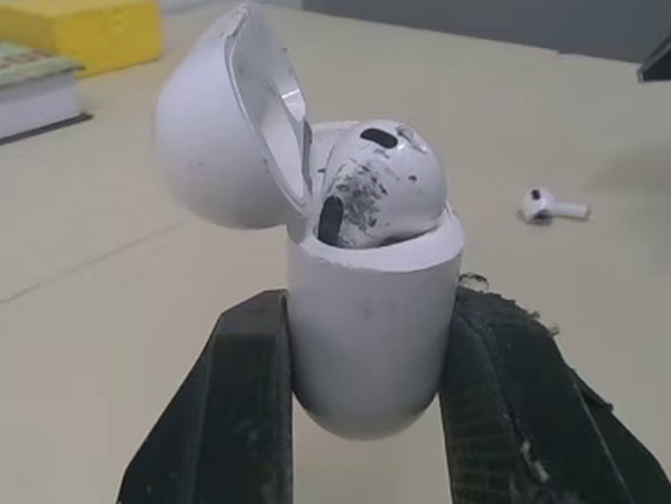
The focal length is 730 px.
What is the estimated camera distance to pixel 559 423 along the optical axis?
0.067 meters

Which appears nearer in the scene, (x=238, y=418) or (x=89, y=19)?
(x=238, y=418)

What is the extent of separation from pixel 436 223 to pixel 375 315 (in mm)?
12

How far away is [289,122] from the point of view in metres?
0.079

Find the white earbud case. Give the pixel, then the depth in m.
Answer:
(374, 337), 0.078 m

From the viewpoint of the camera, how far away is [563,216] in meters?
0.348

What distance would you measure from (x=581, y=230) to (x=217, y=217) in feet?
0.944

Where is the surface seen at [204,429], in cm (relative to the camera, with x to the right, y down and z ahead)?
(-1.2, 1.6, 6.7)

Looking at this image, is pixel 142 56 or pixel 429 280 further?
pixel 142 56

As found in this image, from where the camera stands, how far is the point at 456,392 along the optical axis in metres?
0.082

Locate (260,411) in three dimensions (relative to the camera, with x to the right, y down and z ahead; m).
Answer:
(-0.007, 0.015, 0.068)

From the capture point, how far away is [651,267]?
12.03 inches

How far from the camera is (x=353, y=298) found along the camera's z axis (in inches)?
3.01

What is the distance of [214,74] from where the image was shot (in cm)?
6.9

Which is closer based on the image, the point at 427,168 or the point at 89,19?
the point at 427,168

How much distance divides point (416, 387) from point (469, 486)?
0.013 meters

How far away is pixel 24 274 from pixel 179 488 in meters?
0.260

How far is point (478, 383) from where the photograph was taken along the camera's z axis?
0.075m
